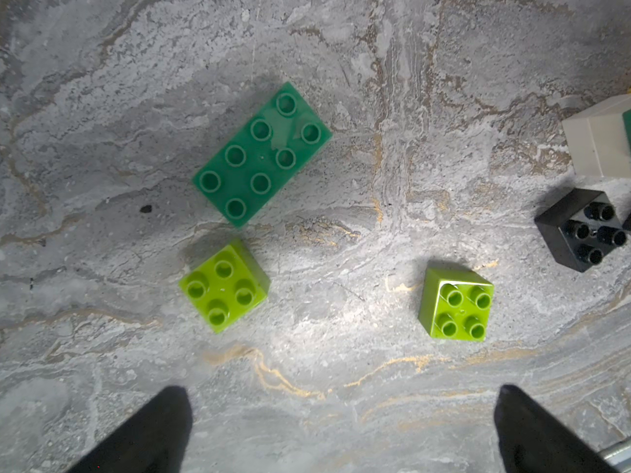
Operator: Would the started giraffe at column 602, row 145 be more than 24 centimeters from the camera in this shot?
Robot: No.
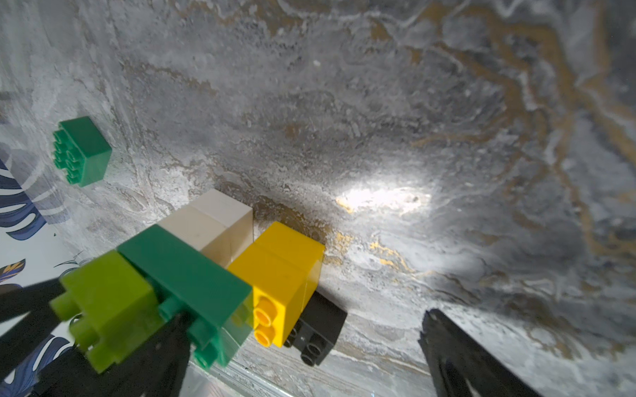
Operator: Would the lime brick at column 108, row 305 be more than 22 centimeters from the camera in this shot?
Robot: No.
